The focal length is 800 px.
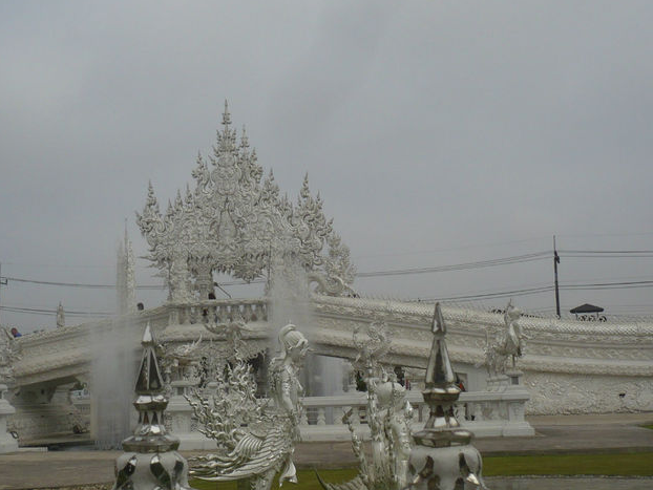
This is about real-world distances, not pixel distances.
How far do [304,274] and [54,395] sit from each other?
372 inches

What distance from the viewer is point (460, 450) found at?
260cm

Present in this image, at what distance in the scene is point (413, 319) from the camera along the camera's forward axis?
22.0 metres

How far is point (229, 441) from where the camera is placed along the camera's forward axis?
689 cm

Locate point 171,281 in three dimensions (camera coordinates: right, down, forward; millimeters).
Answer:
(-4282, 1018, 22047)

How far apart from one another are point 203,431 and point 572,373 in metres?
17.9

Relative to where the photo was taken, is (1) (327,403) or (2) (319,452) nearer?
(2) (319,452)

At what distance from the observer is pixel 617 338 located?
2399 cm

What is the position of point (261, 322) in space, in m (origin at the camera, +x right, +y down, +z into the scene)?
(-1.74, 2.09, 21.49)

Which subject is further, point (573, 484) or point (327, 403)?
point (327, 403)

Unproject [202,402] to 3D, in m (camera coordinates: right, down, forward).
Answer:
(-1.17, 1.48, 7.47)

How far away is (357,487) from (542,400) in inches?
677

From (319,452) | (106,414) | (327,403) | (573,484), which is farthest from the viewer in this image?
(106,414)

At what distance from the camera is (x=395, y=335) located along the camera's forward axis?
22.1 m

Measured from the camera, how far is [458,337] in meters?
22.3

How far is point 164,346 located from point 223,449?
13715 mm

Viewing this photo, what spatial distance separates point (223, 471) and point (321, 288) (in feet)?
52.8

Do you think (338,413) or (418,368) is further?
(418,368)

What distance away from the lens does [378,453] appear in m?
6.32

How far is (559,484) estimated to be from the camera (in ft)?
29.8

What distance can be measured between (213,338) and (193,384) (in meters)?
4.48

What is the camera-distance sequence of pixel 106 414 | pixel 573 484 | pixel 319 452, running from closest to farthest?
1. pixel 573 484
2. pixel 319 452
3. pixel 106 414

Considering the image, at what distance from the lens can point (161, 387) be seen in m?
2.90
